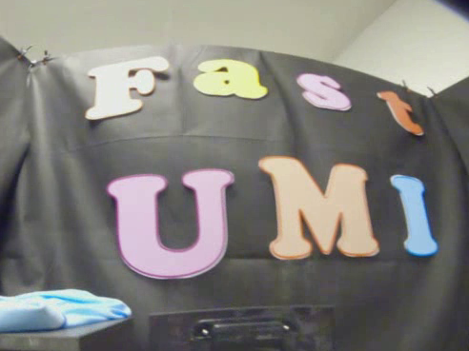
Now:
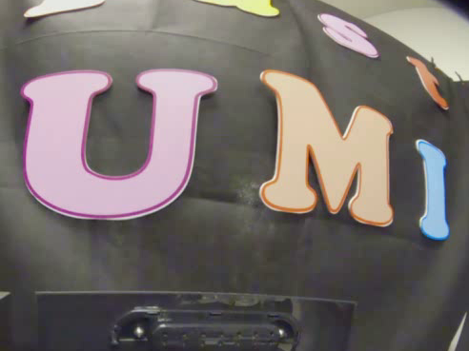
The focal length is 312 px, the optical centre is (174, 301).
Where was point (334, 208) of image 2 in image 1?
[326, 250]
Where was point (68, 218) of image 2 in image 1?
[152, 279]
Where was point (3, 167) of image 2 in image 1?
[103, 246]
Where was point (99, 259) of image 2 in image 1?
[176, 302]
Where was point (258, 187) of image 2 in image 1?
[269, 246]
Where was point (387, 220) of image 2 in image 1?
[373, 250]
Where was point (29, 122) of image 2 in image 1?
[117, 214]
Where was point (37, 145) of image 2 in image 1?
[126, 231]
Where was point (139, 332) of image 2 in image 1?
[207, 334]
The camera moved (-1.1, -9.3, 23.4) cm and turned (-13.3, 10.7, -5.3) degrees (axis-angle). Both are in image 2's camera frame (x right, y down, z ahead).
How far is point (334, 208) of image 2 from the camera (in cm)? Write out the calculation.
In image 1: (326, 250)
Lens distortion: too large to triangulate
Depth by eye ≈ 45.1 cm
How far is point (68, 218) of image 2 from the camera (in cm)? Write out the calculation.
In image 1: (152, 279)
Lens distortion: too large to triangulate
Depth by eye ≈ 40.6 cm
